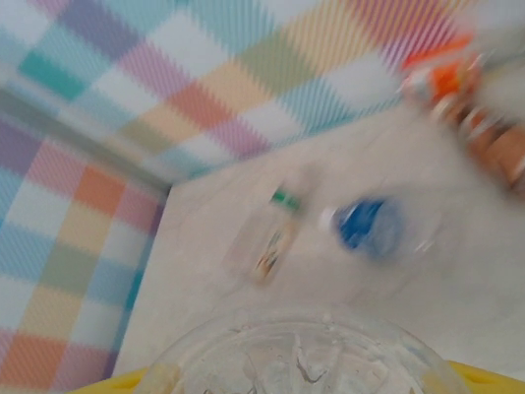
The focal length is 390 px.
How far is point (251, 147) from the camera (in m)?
0.718
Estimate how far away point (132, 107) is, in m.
0.671
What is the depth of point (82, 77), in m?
0.620
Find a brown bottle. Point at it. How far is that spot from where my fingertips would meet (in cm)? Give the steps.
Where the fingertips would meet: pixel (301, 383), depth ~ 9.3 cm
Brown bottle: pixel (523, 157), depth ~ 32.4 cm
Forward = object depth - fingertip depth = 32.4 - 9.3 = 23.1 cm
Right of the fingertips ~ 19.1 cm
Down from the fingertips ~ -10.3 cm
Total distance = sqrt(forward**2 + right**2 + down**2) = sqrt(23.1**2 + 19.1**2 + (-10.3)**2) = 31.7 cm
